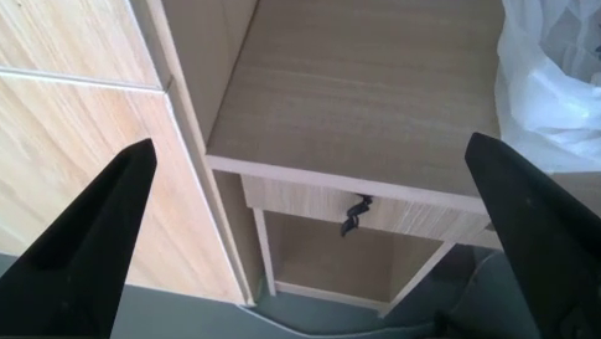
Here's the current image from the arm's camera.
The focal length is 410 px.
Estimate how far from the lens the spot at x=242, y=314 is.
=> 1.042 metres.
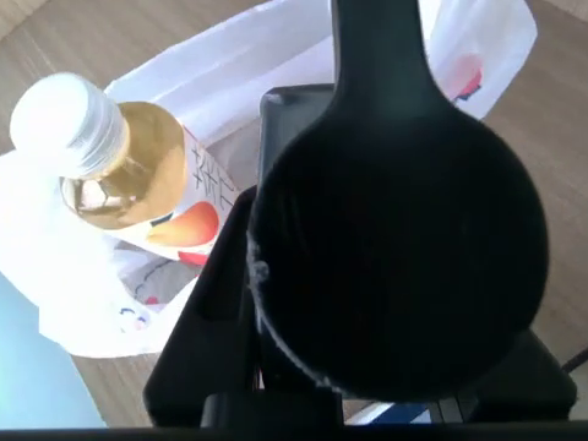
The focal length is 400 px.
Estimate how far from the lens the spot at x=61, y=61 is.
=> 0.460 metres.
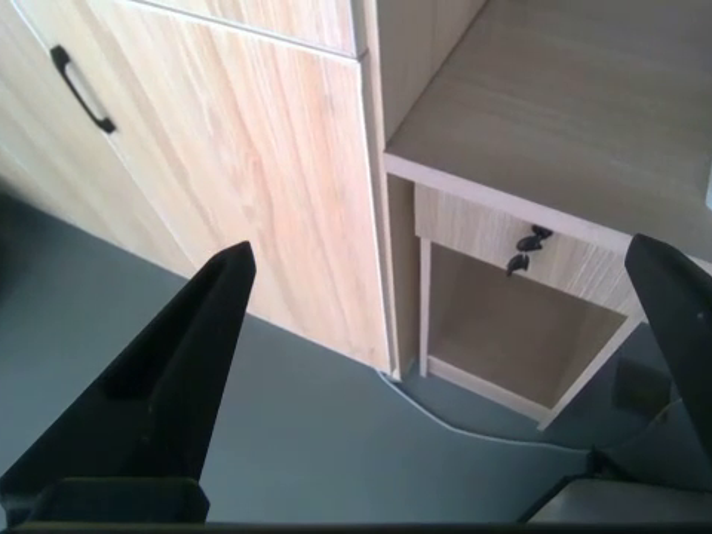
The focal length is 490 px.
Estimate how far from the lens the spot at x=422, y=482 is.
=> 1.000 metres.
